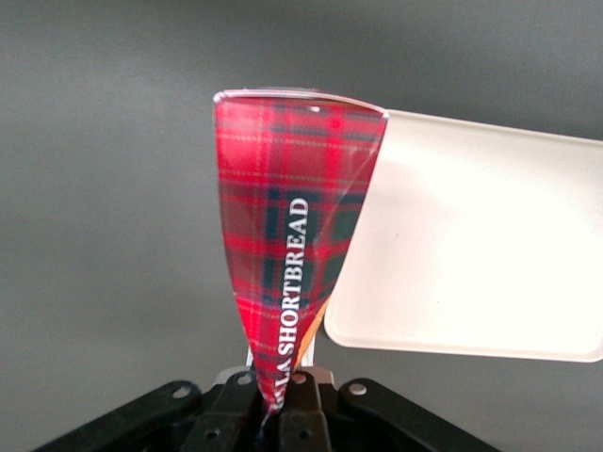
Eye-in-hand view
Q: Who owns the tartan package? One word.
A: Unknown
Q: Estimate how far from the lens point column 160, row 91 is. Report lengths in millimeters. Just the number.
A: 352
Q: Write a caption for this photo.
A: A gripper holds a red tartan shortbread package beside a pale tray on a grey surface.
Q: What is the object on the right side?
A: It is a shallow, pale tray with rounded corners.
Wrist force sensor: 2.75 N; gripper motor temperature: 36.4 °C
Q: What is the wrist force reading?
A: 2.75 N
